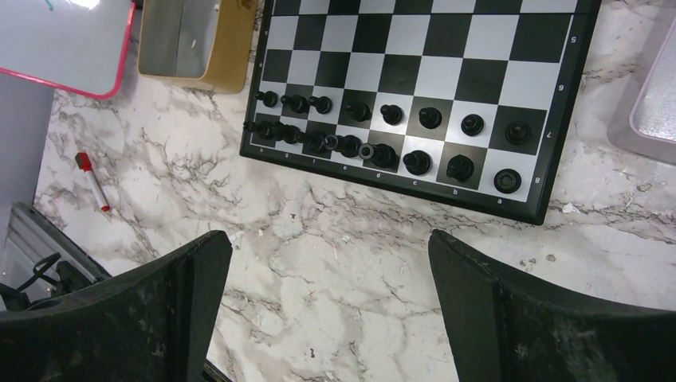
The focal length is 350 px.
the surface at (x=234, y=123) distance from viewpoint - 385 mm.
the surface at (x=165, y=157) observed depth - 440 mm.
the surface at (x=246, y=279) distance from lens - 380 mm.
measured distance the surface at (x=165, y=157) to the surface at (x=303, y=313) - 267 mm.
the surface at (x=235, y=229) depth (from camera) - 386 mm.
